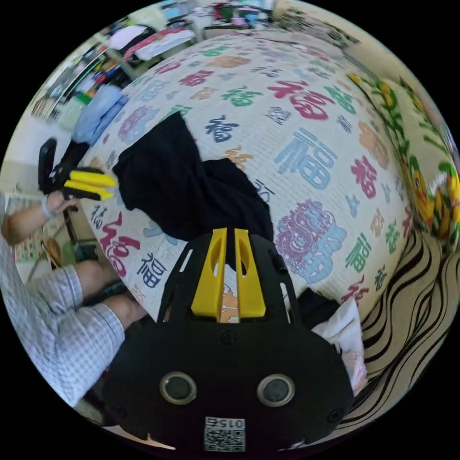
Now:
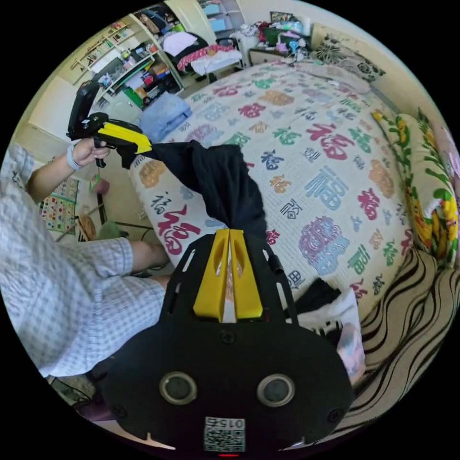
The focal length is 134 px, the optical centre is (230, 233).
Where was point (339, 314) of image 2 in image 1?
[337, 333]
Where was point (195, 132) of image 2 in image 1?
[129, 119]
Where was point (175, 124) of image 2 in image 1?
[110, 117]
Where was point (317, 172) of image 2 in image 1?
[291, 137]
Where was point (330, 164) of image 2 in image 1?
[308, 125]
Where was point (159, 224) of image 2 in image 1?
[101, 241]
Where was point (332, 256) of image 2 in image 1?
[324, 255]
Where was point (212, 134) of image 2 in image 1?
[146, 116]
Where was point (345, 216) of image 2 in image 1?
[338, 196]
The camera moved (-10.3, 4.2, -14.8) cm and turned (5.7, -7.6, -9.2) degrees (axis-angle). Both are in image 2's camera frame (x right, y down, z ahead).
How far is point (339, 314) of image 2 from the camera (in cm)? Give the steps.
Same point in image 1: (337, 333)
Lens distortion: too large to triangulate
Estimated depth ≈ 29.4 cm
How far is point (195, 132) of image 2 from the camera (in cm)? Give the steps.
Same point in image 1: (129, 119)
Lens distortion: too large to triangulate
Estimated depth ≈ 57.3 cm
